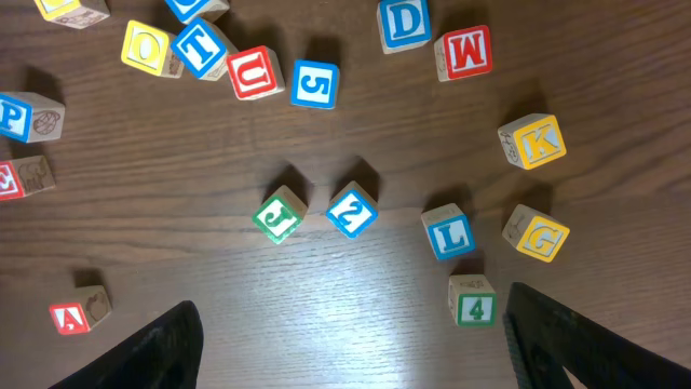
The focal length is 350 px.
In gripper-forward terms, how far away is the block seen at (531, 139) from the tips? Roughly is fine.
About 166 millimeters, forward only.
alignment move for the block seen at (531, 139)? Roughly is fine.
Needs 131 millimeters right and 4 millimeters up to point at the block seen at (531, 139).
